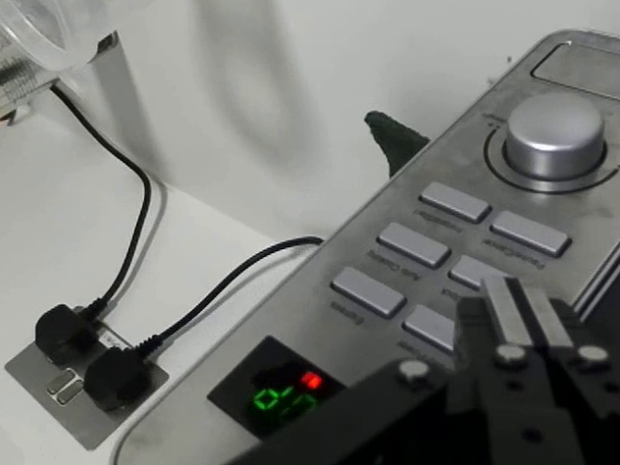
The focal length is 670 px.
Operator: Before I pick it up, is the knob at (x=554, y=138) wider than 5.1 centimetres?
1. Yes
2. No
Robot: 2.
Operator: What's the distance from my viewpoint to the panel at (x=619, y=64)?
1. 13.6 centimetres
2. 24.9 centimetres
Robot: 2.
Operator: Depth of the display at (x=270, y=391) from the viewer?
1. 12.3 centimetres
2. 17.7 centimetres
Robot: 2.
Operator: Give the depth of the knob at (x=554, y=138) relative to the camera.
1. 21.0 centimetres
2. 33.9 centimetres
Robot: 1.
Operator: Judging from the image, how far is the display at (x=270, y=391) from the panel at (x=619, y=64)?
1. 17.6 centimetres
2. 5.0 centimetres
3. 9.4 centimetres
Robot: 1.
